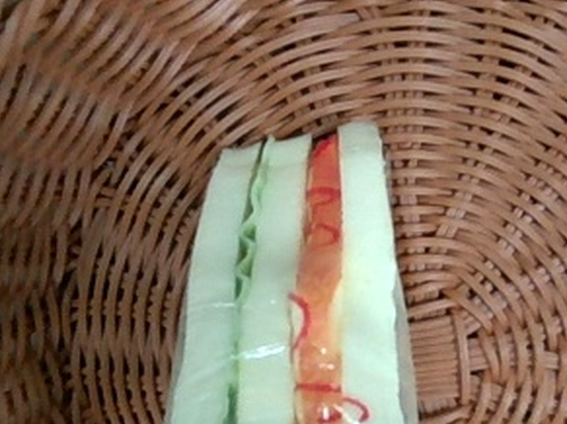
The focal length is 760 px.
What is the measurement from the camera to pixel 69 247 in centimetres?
23.6

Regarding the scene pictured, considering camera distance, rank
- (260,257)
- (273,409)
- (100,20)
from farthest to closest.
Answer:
(100,20) → (260,257) → (273,409)

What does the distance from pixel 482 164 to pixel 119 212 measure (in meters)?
0.110

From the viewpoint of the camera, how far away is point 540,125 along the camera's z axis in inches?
8.84

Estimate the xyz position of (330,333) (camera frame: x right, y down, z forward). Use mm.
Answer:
(10, 27, 164)

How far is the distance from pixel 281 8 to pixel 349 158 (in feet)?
0.179

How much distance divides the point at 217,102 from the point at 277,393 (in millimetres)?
103

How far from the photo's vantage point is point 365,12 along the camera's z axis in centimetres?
22.7

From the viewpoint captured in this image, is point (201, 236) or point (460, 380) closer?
point (201, 236)

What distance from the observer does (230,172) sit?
0.693 feet

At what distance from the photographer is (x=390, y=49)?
226 millimetres

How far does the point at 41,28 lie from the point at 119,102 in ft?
0.115

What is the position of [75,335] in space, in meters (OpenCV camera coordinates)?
(-0.065, 0.039, 0.237)

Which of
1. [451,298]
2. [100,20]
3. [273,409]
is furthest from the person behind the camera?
[451,298]

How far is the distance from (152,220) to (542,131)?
0.390 feet

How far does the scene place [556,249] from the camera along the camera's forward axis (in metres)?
0.224

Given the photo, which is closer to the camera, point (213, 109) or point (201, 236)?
point (201, 236)

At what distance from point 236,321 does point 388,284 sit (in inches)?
1.43

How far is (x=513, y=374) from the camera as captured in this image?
0.744 feet

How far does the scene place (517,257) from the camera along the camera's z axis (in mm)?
227

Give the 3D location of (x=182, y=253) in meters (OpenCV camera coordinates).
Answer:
(-0.030, 0.013, 0.229)

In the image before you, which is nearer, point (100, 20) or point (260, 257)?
point (260, 257)

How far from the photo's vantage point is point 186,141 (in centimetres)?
23.1
